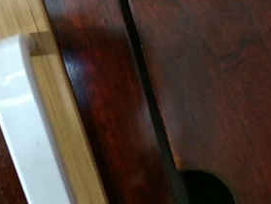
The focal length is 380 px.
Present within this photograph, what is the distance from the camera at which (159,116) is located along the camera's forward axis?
0.491 ft

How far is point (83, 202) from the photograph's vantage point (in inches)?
5.68

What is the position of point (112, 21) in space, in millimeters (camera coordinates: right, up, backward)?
(-9, 30, -143)

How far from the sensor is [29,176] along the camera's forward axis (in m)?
0.115

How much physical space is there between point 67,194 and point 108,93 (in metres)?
0.046

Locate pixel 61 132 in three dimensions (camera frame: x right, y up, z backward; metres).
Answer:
(-0.028, -0.012, -0.139)

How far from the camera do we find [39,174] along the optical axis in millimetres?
114

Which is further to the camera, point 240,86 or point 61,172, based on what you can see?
point 240,86

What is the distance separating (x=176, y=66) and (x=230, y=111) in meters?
0.028

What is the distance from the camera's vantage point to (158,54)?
0.146 m

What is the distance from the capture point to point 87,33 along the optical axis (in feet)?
0.467

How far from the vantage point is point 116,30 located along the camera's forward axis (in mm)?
143

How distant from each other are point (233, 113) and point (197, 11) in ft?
0.138

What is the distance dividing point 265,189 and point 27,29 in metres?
0.115

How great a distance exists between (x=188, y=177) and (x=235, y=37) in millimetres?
58

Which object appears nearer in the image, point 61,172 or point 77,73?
point 61,172

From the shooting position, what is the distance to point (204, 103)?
15.1 cm

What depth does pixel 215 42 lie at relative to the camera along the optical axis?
14.8cm

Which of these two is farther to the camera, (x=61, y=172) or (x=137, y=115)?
(x=137, y=115)

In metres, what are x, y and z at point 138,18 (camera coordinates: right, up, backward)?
(0.001, 0.031, -0.143)

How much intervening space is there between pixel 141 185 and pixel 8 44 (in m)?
0.077
